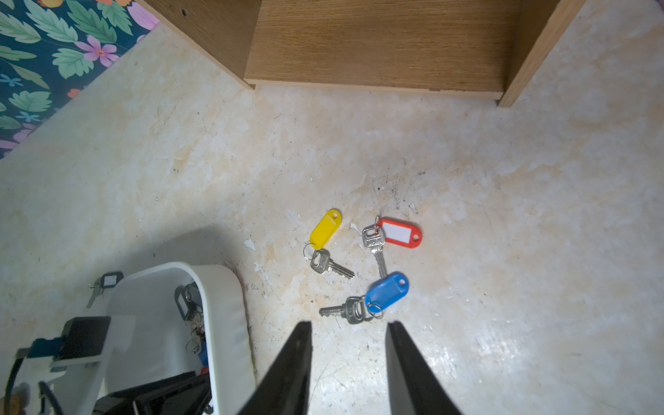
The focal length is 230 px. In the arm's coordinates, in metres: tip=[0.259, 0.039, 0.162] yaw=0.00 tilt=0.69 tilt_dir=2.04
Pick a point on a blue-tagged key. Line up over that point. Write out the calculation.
Blue-tagged key: at (390, 290)
Where the gripper would land: (391, 278)
Error right in the picture ≈ -0.001 m
Error up in the picture ≈ -0.011 m
Picture right, in the arm's axes = (cos(yaw), sin(yaw)) = (cos(0.00), sin(0.00)) = (1.000, 0.000)
Picture up, in the arm's axes = (-sin(yaw), cos(yaw)) = (0.000, 1.000)
Move = error right × picture right + error up × picture up = -0.001 × (1.000, 0.000) + (-0.011) × (0.000, 1.000) = (-0.001, -0.011) m
Target = tip + move = (0.259, 0.039) + (-0.001, -0.011) = (0.258, 0.028) m
Length of the move = √((-0.001)² + (-0.011)²) = 0.011 m
Lined up already (within 0.02 m)? 0.011 < 0.02, so yes
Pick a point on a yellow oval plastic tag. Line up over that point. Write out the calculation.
Yellow oval plastic tag: at (328, 225)
Where the gripper would land: (391, 278)
Error right in the picture ≈ -0.069 m
Error up in the picture ≈ 0.050 m
Picture right, in the arm's axes = (cos(yaw), sin(yaw)) = (cos(0.00), sin(0.00)) = (1.000, 0.000)
Picture up, in the arm's axes = (-sin(yaw), cos(yaw)) = (0.000, 1.000)
Move = error right × picture right + error up × picture up = -0.069 × (1.000, 0.000) + 0.050 × (0.000, 1.000) = (-0.069, 0.050) m
Target = tip + move = (0.259, 0.039) + (-0.069, 0.050) = (0.190, 0.089) m
Length of the move = √((-0.069)² + 0.050²) = 0.085 m
Lined up already (within 0.02 m)? 0.085 ≥ 0.02, so no
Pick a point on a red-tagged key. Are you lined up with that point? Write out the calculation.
Red-tagged key: at (402, 234)
Where the gripper would land: (391, 278)
Error right in the picture ≈ 0.011 m
Error up in the picture ≈ 0.041 m
Picture right, in the arm's axes = (cos(yaw), sin(yaw)) = (cos(0.00), sin(0.00)) = (1.000, 0.000)
Picture up, in the arm's axes = (-sin(yaw), cos(yaw)) = (0.000, 1.000)
Move = error right × picture right + error up × picture up = 0.011 × (1.000, 0.000) + 0.041 × (0.000, 1.000) = (0.011, 0.041) m
Target = tip + move = (0.259, 0.039) + (0.011, 0.041) = (0.270, 0.080) m
Length of the move = √(0.011² + 0.041²) = 0.042 m
Lined up (within 0.02 m)? 0.042 ≥ 0.02, so no
